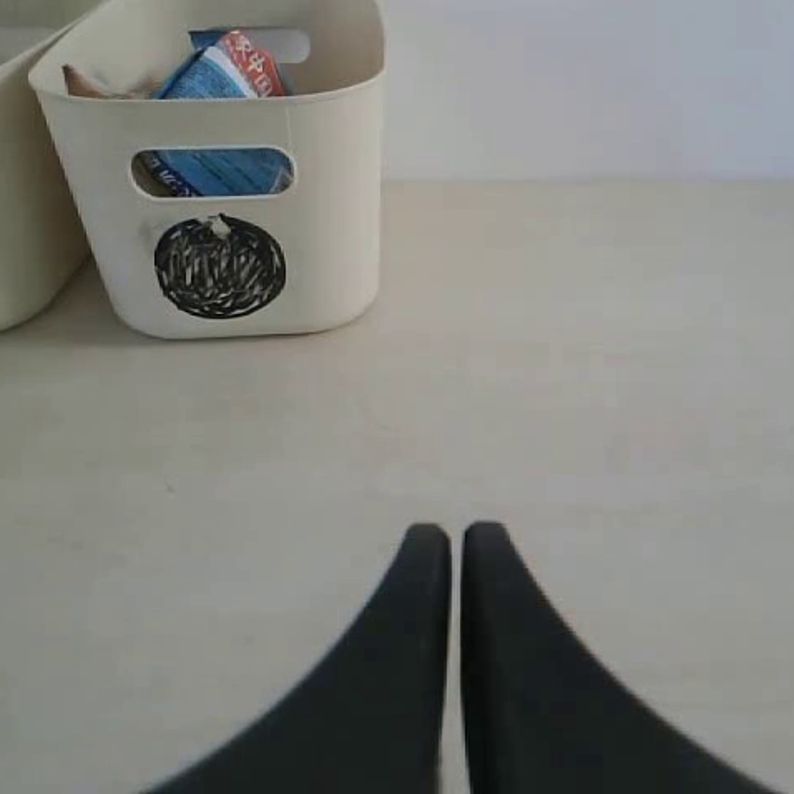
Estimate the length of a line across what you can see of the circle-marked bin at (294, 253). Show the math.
Actual span: about 15.6 cm
Edge pixels: (65, 167), (379, 167)
Span in pixels = 379 - 65 = 314 px
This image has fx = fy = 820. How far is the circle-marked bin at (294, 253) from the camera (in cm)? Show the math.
Distance = focal length * actual span / span in pixels = 820 * 15.6 / 314 = 40.7 cm
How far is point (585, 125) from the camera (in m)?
0.637
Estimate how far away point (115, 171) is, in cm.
40.0
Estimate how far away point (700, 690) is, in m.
0.296
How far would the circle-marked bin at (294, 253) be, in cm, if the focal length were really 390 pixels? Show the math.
Distance = focal length * actual span / span in pixels = 390 * 15.6 / 314 = 19.4 cm
